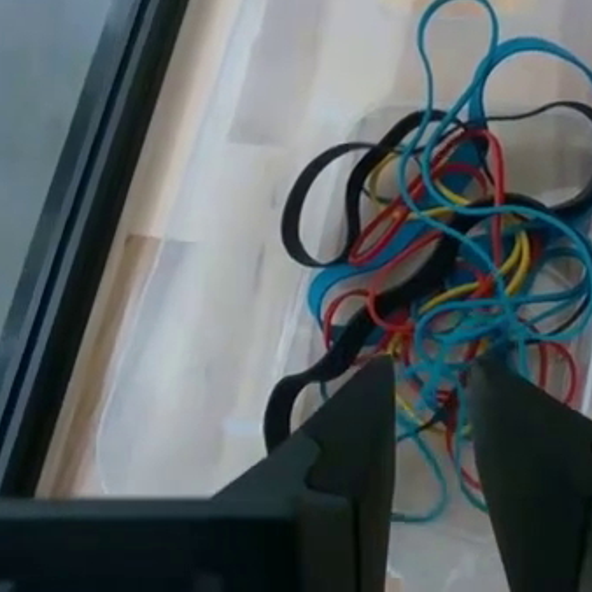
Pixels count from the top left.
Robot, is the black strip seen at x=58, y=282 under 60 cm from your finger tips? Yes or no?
yes
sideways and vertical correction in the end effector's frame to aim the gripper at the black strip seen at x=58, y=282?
left 17.2 cm / down 4.1 cm
